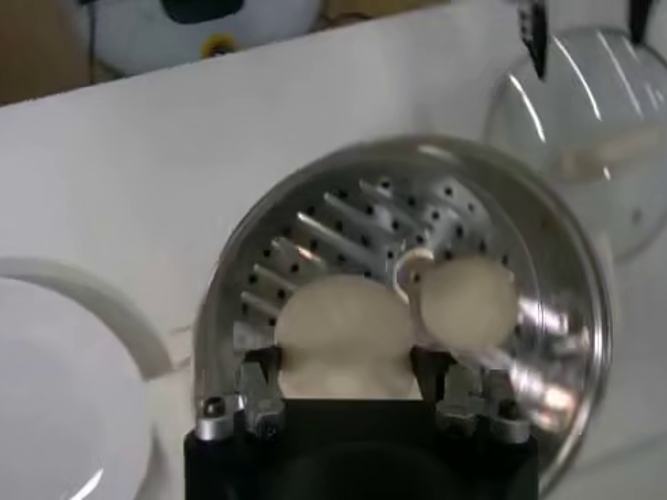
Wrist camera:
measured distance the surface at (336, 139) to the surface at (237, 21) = 23.3 inches
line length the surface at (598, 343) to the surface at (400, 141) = 8.1 inches
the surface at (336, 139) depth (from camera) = 19.4 inches
